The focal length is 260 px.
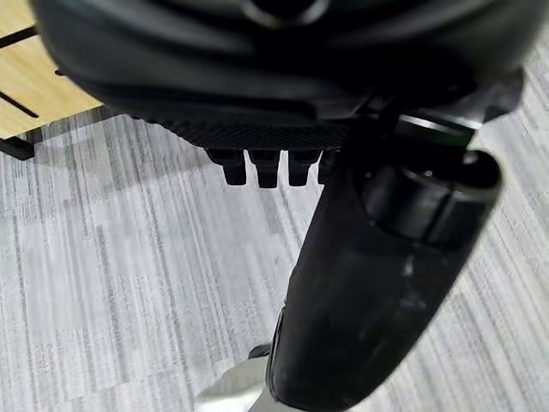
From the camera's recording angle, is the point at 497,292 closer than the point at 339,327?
No

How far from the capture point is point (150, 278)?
0.61 meters

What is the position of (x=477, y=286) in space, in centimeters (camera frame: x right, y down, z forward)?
(42.9, 16.2, 59.4)

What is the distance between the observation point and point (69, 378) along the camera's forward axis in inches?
22.41

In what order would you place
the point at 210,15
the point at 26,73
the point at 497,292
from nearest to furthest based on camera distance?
the point at 210,15
the point at 26,73
the point at 497,292

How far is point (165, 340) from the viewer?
0.58 m

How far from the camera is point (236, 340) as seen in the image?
1.902 feet

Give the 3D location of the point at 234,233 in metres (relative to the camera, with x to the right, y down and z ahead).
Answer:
(-0.131, 0.046, 0.634)

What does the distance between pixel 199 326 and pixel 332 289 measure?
61.3 cm

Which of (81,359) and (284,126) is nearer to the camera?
(284,126)

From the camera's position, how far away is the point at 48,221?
0.66 m

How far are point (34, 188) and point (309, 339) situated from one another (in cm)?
90.8

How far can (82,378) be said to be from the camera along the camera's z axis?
1.867 ft

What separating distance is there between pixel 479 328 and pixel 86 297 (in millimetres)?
894

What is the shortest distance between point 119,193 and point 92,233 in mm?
117

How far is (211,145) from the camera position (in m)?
0.08

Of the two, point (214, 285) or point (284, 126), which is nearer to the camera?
point (284, 126)

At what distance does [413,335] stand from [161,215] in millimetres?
682

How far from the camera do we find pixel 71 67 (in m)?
0.05

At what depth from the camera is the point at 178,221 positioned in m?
0.65

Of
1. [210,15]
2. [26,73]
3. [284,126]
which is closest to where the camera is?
[210,15]

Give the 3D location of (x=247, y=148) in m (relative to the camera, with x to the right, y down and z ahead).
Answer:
(-0.013, -0.021, 0.083)

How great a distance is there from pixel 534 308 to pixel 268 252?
2.010 ft
